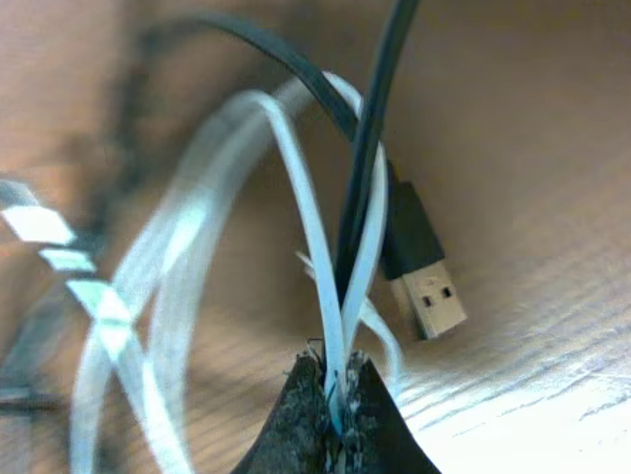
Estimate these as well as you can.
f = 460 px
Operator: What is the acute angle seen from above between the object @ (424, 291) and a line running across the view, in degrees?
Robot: ~69°
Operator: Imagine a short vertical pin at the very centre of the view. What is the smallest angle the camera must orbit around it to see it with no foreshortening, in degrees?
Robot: ~72°
